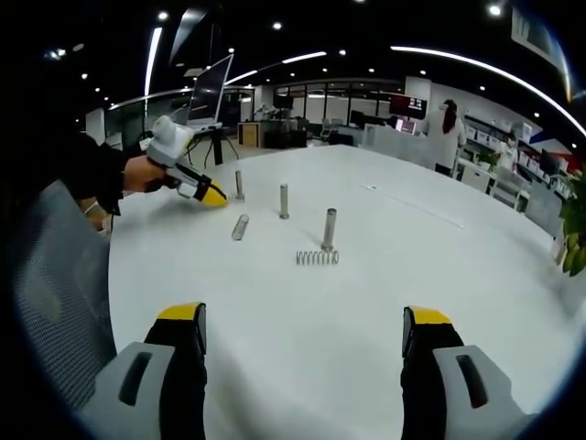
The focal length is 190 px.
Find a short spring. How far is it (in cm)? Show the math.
Pixel: (306, 257)
Opposite edges: (296, 257), (339, 257)
Span in the image = 339 − 296 = 43 px
Actual span ≈ 5.5 cm
Distance = focal length × actual span ÷ span in the image = 190 × 5.5 ÷ 43 = 24.3 cm
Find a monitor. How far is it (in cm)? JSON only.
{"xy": [208, 91], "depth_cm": 50.9}
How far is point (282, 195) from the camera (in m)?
0.308
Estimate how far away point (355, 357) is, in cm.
13.3
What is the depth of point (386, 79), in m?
4.225
